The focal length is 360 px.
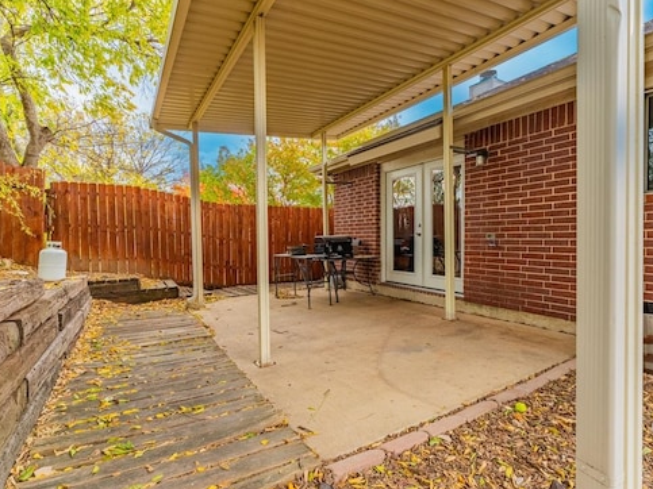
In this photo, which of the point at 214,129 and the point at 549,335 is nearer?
the point at 549,335

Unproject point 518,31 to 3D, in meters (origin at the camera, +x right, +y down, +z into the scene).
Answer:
(1.99, -2.21, 3.78)

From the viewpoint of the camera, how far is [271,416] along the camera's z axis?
226 centimetres

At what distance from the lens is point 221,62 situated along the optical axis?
394 cm

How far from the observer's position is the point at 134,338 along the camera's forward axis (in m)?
3.96

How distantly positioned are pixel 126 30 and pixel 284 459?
27.0 ft

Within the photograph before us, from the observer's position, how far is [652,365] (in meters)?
2.74

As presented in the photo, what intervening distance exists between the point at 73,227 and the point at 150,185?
6891 millimetres

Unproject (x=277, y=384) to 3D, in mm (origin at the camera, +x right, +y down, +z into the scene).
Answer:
(-375, 1074, 2772)

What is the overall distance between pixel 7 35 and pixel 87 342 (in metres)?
5.87

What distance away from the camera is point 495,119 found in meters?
4.48

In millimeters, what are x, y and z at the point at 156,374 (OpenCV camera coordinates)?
(-1403, 1075, 2969)

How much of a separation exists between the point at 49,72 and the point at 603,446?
25.0 ft

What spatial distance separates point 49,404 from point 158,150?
1286 centimetres

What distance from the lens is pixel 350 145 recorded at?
14.9 metres

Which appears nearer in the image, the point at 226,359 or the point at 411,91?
the point at 226,359

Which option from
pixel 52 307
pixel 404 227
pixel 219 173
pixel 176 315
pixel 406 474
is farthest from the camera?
pixel 219 173

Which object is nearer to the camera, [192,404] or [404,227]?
[192,404]

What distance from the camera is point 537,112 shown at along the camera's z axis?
13.7ft

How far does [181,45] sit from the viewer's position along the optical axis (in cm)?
353

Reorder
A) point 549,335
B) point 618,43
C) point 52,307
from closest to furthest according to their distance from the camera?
point 618,43 < point 52,307 < point 549,335

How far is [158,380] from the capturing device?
2860mm

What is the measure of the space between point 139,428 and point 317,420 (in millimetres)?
1053
